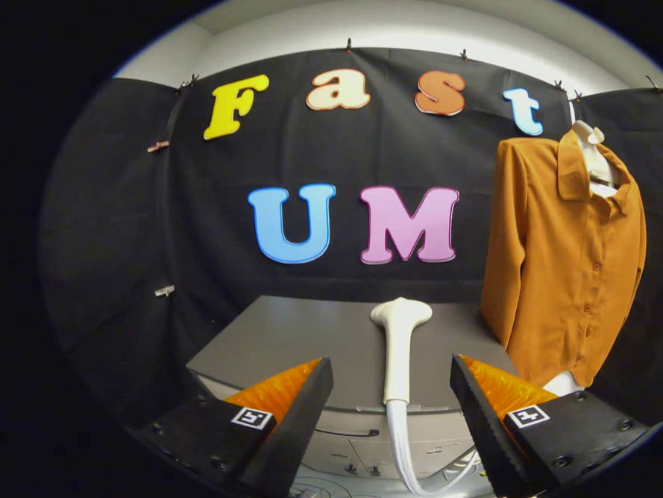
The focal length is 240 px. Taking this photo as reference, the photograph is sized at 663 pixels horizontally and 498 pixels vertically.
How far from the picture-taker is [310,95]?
0.767 m

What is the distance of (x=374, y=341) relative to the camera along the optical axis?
39.7 cm

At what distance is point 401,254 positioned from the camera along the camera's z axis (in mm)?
866

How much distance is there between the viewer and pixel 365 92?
75.3 centimetres

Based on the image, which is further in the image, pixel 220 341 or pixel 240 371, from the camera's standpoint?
pixel 220 341

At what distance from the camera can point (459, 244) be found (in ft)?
2.724

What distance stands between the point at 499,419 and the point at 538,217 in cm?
37.5

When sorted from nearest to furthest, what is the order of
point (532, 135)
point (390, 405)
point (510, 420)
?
point (510, 420), point (390, 405), point (532, 135)

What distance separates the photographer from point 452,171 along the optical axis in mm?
783

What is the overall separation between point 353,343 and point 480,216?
2.443ft

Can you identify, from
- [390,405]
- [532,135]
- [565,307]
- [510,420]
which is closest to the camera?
[510,420]

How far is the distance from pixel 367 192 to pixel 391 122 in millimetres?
322

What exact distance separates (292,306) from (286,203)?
0.460 m

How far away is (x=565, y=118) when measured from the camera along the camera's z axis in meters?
0.610

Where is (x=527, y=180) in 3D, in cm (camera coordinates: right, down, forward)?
(30.1, -13.4, 28.2)

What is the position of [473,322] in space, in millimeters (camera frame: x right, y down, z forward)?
(277, 170, 406)

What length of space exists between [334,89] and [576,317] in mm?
1108

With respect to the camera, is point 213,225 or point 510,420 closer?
point 510,420

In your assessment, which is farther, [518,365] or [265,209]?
[265,209]

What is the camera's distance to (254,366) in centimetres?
34.2

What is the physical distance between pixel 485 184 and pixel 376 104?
55.2 centimetres

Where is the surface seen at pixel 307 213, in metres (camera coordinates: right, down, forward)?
(-0.088, -0.144, 0.862)

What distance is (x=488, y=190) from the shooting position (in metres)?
0.773
